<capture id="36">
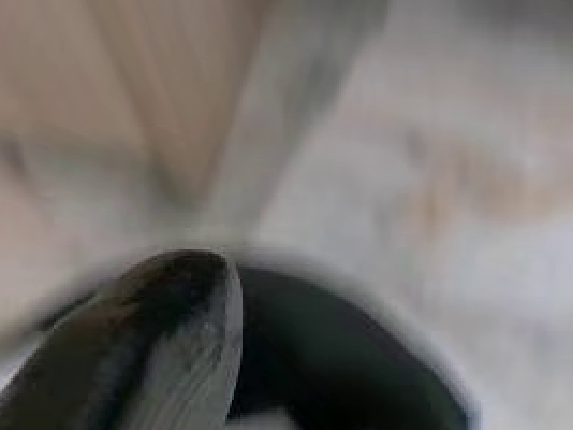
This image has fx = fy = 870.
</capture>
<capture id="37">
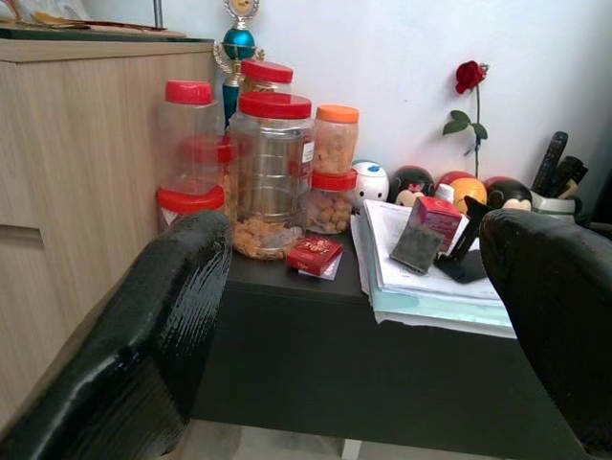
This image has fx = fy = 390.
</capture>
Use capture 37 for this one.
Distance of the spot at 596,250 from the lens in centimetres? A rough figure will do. 7
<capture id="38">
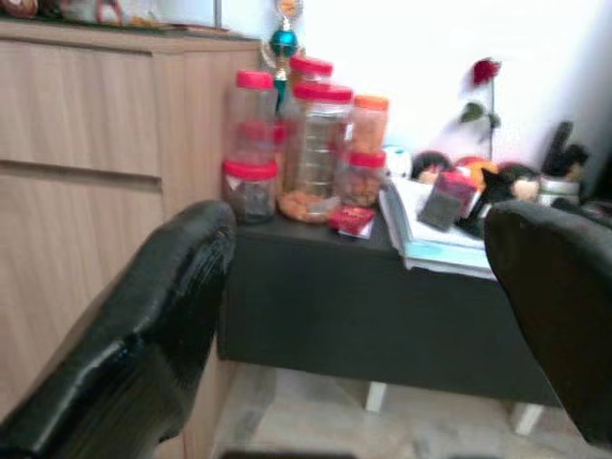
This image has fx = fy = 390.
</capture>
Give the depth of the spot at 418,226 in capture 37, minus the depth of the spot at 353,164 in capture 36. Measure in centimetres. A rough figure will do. -26
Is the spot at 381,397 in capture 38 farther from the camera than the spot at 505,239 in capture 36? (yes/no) Yes.
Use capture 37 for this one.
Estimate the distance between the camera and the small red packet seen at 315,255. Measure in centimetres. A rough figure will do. 62
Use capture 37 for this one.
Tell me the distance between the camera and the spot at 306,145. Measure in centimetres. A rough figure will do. 59
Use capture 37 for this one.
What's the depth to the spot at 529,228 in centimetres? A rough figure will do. 8
